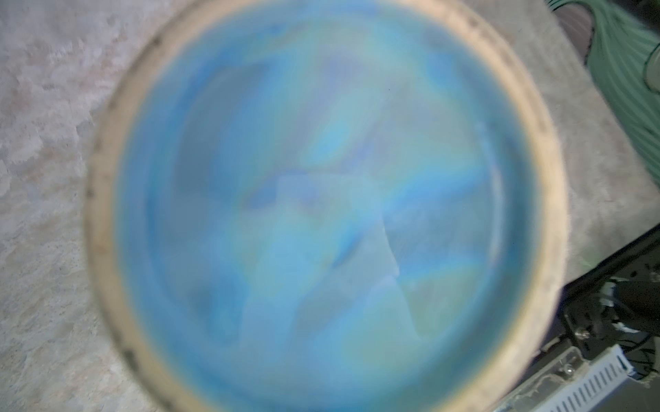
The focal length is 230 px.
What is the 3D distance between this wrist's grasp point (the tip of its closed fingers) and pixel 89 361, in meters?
0.285

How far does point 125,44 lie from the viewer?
0.998 ft

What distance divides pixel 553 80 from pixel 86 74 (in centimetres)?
74.5

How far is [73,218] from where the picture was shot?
253 mm

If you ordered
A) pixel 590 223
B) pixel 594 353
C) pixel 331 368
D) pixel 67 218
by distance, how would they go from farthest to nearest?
pixel 590 223
pixel 594 353
pixel 67 218
pixel 331 368

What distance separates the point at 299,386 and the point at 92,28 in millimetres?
487

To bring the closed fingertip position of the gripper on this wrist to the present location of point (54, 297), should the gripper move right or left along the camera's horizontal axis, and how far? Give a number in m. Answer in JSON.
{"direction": "left", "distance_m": 0.276}

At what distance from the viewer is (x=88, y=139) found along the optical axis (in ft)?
0.892

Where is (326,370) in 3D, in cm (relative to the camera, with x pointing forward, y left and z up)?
(7.3, 0.0, -4.7)

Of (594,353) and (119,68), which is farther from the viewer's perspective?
(594,353)

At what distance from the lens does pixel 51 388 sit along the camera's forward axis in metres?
0.221

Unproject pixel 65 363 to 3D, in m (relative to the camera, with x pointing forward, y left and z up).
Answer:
(0.226, 0.256, -0.139)

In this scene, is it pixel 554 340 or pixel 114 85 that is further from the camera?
pixel 554 340

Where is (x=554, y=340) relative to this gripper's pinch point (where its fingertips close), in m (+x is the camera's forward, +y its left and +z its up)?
(0.231, -0.324, -0.118)

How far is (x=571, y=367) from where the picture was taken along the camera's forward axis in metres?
0.314

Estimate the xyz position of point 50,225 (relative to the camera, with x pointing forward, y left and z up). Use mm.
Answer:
(248, 295, -13)

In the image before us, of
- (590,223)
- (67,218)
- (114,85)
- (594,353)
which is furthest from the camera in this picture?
(590,223)

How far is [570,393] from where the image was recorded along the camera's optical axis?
12.14 inches

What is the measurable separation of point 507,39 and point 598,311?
0.454 meters

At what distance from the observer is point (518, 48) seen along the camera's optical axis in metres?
0.437

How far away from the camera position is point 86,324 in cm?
23.6

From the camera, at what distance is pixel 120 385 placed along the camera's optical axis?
9.07 inches

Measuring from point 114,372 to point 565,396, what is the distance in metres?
0.542

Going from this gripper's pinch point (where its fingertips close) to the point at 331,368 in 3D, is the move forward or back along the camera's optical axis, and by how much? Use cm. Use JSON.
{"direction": "back", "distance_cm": 2.1}

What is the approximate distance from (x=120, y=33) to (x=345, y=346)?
0.468 meters

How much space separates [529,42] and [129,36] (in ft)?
2.216

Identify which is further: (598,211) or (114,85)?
(598,211)
